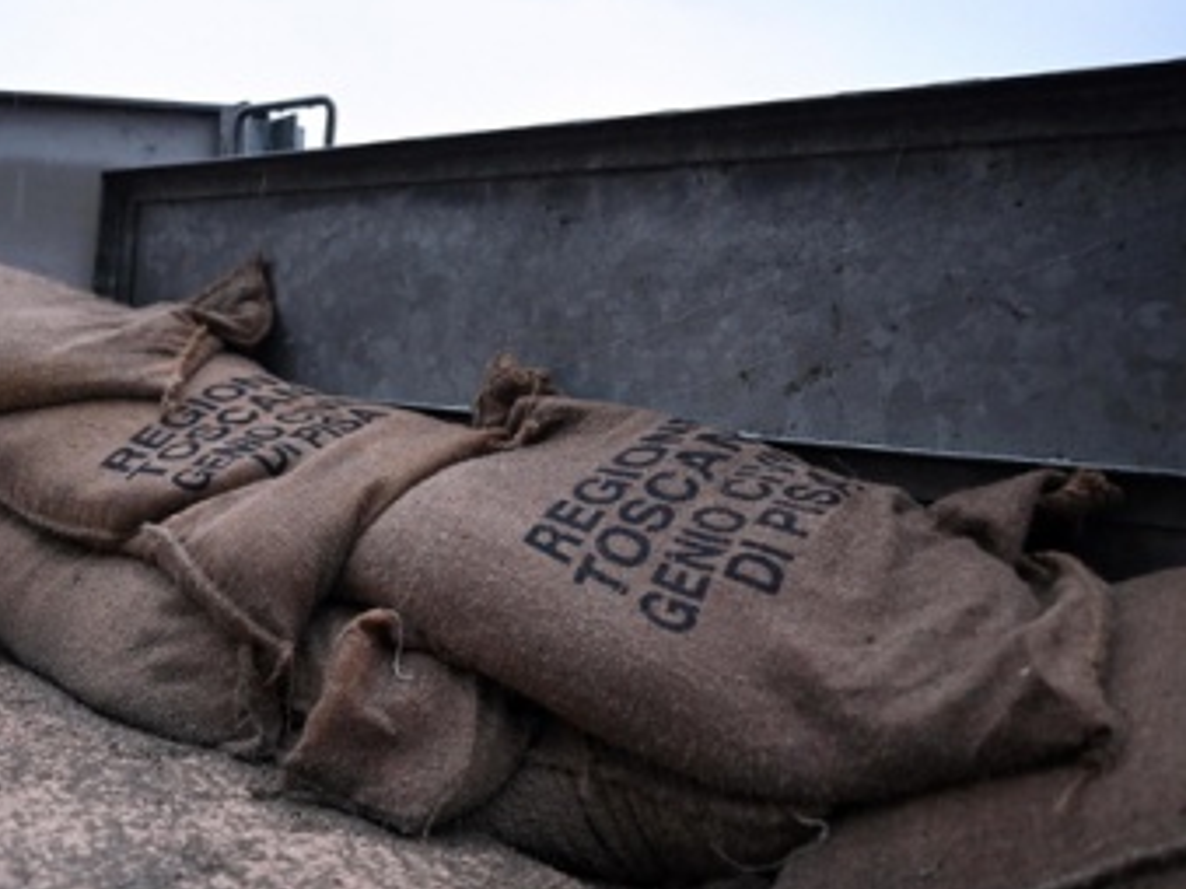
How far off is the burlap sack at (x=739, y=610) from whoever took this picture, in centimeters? 88.7 cm
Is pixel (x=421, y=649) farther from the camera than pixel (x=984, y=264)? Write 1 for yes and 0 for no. 0
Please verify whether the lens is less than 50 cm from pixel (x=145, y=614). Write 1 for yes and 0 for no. 0
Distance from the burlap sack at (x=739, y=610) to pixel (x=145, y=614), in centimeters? 46.9 cm
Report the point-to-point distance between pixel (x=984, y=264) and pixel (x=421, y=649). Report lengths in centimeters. 62.7 cm
